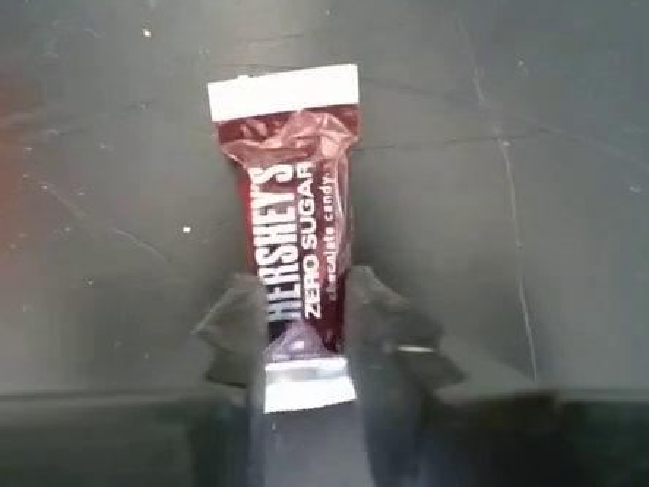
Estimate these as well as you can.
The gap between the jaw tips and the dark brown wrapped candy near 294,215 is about 0.023 meters.
